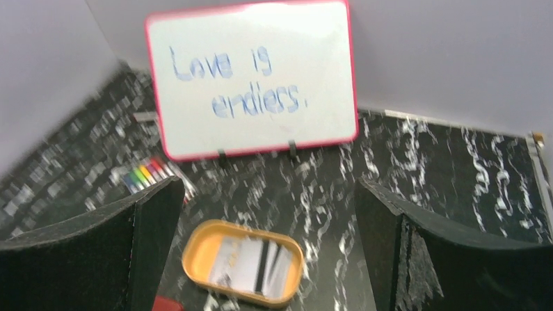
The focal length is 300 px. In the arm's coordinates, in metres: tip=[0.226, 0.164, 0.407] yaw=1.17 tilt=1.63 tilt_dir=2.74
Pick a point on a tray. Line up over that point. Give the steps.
Tray: at (195, 257)
Going straight down, the gripper lands: below the picture
Offset right in the picture ~ -0.163 m
Offset up in the picture ~ 0.123 m
Picture right, in the arm's axes = (cos(yaw), sin(yaw)) = (cos(1.17), sin(1.17)) = (0.390, 0.921)
Picture up, in the arm's axes = (-sin(yaw), cos(yaw)) = (-0.921, 0.390)
Move = offset right * picture right + offset up * picture up = -0.163 * (0.390, 0.921) + 0.123 * (-0.921, 0.390) = (-0.177, -0.102) m
New position = tip + move = (0.226, 0.164) + (-0.177, -0.102) = (0.049, 0.062) m
Length of the move = sqrt((-0.177)**2 + (-0.102)**2) = 0.204 m
Lined up before the move (within 0.02 m)? 0.204 >= 0.02, so no
